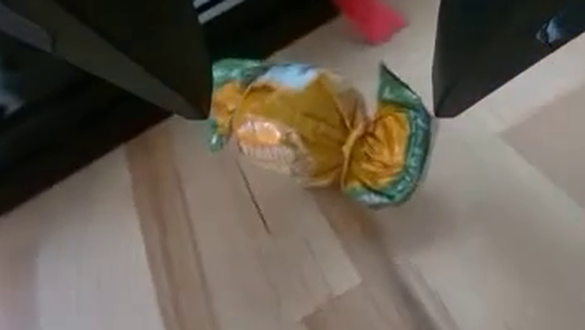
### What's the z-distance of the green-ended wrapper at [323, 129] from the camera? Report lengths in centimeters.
11.4

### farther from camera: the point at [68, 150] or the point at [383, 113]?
point at [68, 150]

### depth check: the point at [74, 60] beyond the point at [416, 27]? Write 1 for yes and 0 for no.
0

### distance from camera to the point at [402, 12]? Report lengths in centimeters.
16.6

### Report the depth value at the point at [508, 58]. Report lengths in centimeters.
7.4

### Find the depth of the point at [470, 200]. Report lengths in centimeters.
11.2

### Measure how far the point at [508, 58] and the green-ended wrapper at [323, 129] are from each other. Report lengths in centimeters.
4.7

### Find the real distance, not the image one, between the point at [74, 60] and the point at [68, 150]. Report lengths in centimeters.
10.0

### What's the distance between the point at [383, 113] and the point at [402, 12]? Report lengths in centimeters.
6.6

